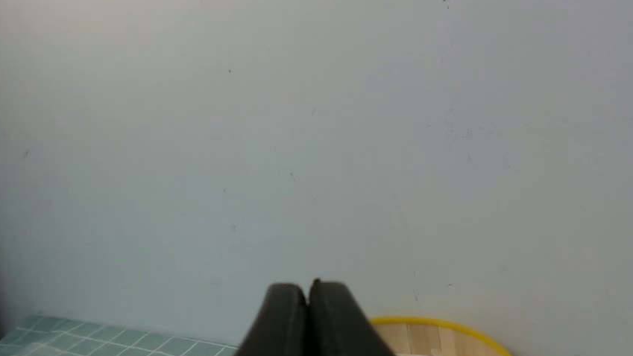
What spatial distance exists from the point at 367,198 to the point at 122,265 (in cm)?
43.1

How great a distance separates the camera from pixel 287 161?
76.4 centimetres

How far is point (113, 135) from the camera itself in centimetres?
90.0

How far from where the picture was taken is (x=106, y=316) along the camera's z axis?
103.0cm

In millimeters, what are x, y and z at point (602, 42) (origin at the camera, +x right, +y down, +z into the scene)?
(233, -111, 563)

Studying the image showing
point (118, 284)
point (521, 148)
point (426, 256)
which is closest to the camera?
point (521, 148)

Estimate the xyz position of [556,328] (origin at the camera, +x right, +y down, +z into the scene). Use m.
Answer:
(0.227, 0.143, 0.661)

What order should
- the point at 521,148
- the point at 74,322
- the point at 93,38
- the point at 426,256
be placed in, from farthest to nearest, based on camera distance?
the point at 74,322
the point at 93,38
the point at 426,256
the point at 521,148

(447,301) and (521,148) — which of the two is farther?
(447,301)

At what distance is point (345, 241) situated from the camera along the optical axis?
0.756 m

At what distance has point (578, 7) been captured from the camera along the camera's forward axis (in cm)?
56.4

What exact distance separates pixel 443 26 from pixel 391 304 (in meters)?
0.307

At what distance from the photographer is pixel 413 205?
699mm

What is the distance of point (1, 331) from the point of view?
1.211 meters

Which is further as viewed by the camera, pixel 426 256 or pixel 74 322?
pixel 74 322

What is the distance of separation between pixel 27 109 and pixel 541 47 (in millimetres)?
732

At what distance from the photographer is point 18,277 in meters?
1.128

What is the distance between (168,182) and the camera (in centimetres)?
87.3

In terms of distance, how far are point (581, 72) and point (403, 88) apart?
161 mm

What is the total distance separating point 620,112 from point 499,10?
0.434ft

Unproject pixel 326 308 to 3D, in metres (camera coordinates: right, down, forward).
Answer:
(0.001, 0.020, 0.104)

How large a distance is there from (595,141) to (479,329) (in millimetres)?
229

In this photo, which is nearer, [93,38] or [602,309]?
[602,309]
